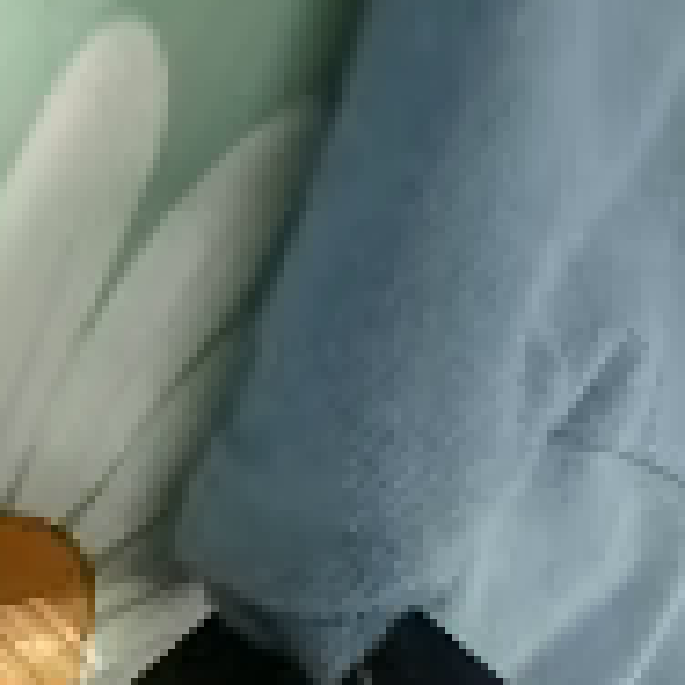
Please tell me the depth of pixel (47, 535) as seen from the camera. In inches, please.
Estimated at 5.9 in.
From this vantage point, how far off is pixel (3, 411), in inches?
5.5 in.
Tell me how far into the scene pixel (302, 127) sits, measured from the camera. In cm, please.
I'd say 14.5 cm.
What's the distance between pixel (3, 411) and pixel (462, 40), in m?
About 0.047 m apart.
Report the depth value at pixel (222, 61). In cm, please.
I'd estimate 13.5 cm.
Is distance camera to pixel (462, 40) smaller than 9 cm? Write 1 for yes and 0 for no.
0
